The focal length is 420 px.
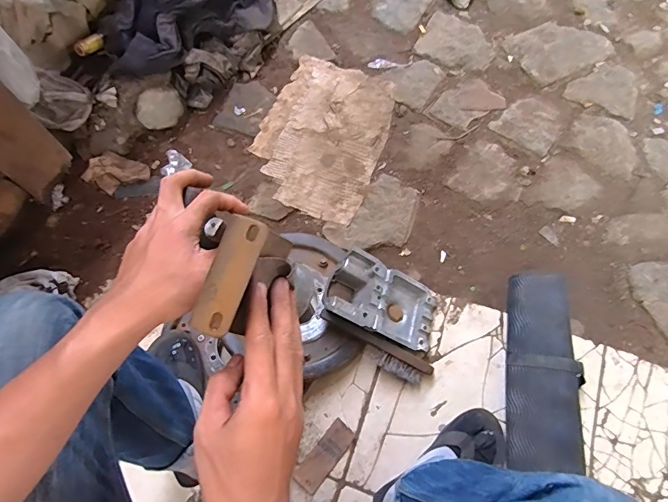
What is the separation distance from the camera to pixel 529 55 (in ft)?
3.68

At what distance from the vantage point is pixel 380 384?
2.697 ft

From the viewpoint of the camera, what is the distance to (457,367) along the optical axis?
833 mm

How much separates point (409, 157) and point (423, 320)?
0.40 m

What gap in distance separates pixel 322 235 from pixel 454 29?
0.69 m

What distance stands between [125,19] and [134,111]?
196 millimetres

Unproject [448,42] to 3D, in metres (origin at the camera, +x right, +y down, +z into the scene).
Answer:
(0.305, -0.554, 1.131)

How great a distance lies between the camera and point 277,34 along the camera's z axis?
3.795 feet

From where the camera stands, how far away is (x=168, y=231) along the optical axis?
13.41 inches

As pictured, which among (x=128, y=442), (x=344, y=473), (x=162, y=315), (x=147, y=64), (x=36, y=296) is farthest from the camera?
(x=147, y=64)

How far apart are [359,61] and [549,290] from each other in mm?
747

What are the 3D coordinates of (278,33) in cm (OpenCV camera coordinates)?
(-15.2, -59.2, 115.6)

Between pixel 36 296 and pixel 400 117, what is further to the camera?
pixel 400 117

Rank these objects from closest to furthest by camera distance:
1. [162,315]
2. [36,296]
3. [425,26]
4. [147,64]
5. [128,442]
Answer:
[162,315] → [36,296] → [128,442] → [147,64] → [425,26]

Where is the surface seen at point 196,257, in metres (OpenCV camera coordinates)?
(-0.109, 0.005, 0.337)

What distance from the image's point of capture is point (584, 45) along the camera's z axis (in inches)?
44.43

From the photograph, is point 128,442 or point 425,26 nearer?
point 128,442

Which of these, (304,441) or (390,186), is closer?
(304,441)

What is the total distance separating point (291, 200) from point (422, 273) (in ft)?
1.10

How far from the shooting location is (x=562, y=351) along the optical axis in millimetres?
760

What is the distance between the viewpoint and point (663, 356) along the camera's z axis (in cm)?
82.4

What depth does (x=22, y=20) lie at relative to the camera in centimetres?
74.4

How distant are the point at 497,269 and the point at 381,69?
0.60m
